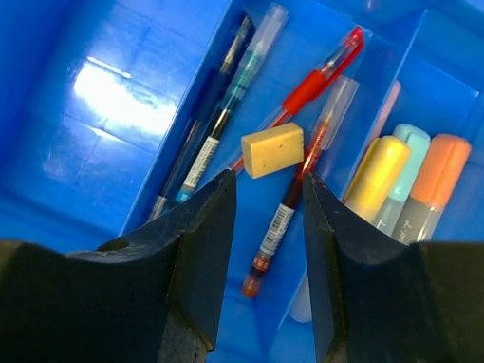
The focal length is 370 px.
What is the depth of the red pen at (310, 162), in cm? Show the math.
Real size ≈ 13.8 cm
Edges: (248, 296), (349, 79)
Size in the image = √((349 − 248)² + (296 − 79)²) = 239 px
Depth = focal length × real size / size in the image = 370 × 13.8 / 239 = 21.4 cm
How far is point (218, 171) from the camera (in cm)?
21.4
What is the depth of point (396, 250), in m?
0.072
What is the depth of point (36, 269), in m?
0.038
